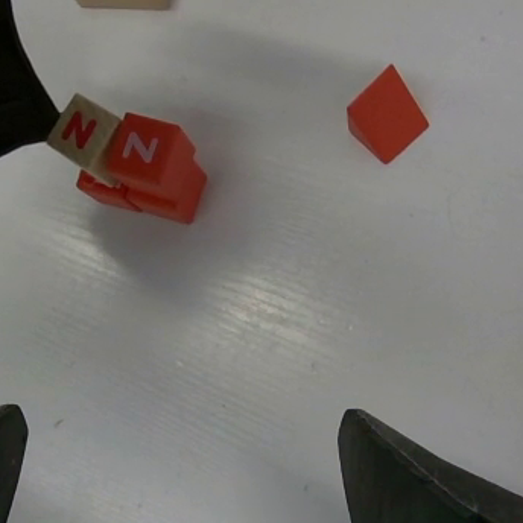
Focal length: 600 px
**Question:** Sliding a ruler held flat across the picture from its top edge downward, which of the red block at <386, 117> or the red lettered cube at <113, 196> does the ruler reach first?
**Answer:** the red block

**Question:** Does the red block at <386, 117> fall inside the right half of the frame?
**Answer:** yes

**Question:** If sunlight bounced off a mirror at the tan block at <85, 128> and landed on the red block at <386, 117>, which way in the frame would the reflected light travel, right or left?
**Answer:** right

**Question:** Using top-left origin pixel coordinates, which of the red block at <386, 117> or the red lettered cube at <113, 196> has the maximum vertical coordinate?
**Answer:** the red lettered cube

